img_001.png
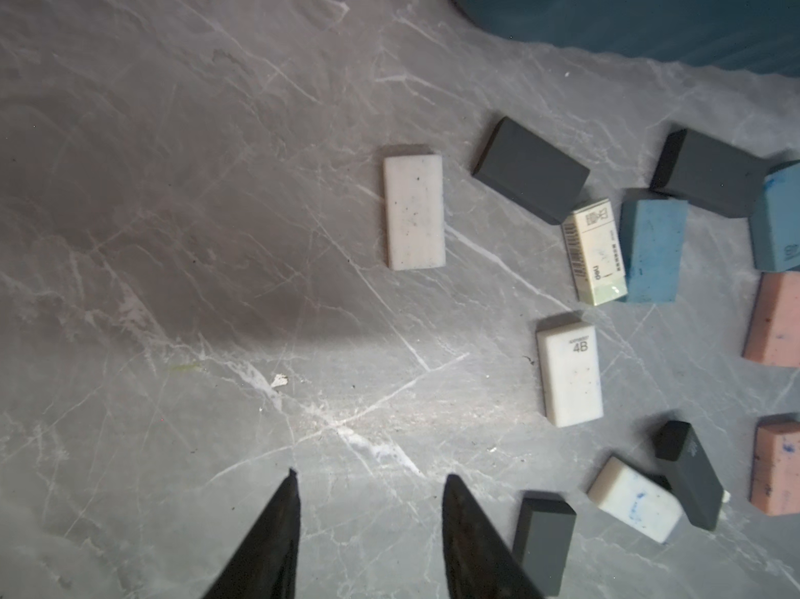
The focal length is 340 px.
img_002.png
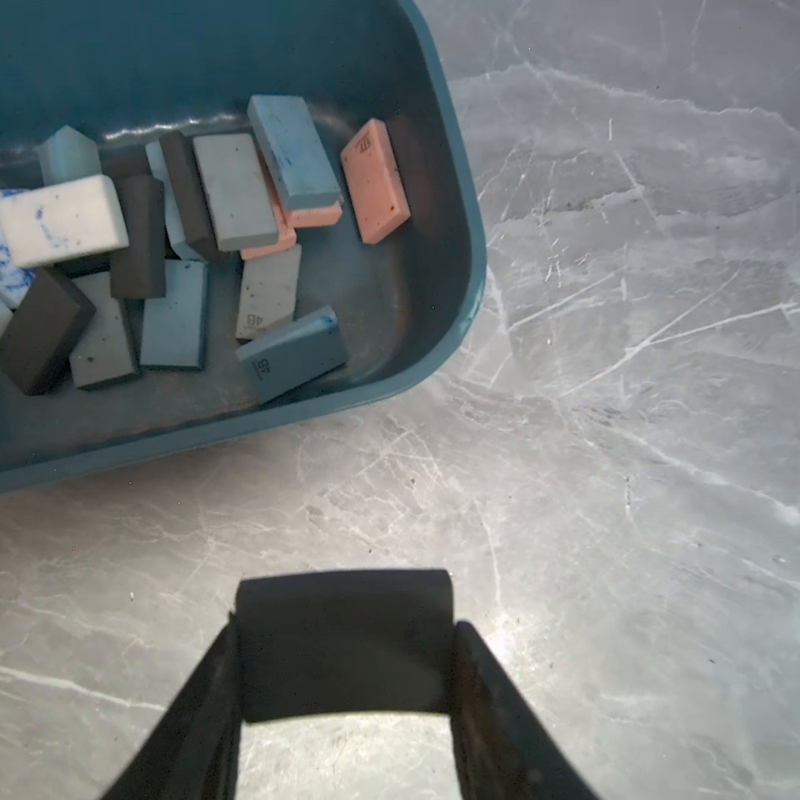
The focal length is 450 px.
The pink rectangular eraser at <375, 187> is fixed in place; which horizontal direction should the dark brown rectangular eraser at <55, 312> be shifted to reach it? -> Right
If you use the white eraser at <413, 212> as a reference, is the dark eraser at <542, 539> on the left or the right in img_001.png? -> Right
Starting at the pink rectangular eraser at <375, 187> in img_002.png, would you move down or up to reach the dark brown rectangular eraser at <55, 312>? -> Down
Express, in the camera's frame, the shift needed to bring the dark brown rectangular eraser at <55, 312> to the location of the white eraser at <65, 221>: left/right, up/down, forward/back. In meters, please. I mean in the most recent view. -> Right 0.007 m, up 0.032 m and back 0.005 m
